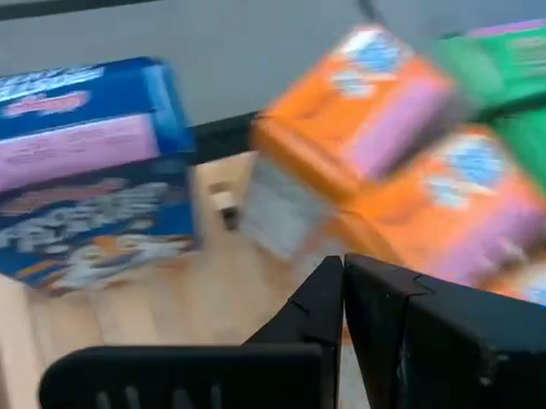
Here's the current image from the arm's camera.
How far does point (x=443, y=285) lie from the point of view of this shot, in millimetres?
It's roughly 70 millimetres from the lens.

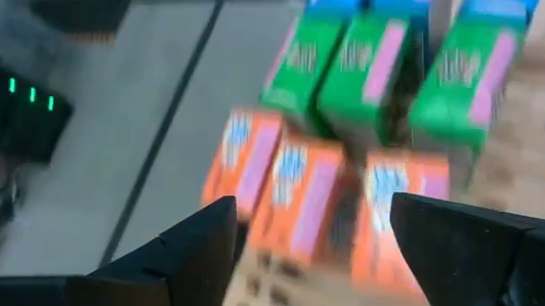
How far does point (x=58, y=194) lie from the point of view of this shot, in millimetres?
It's roughly 2123 millimetres from the lens.

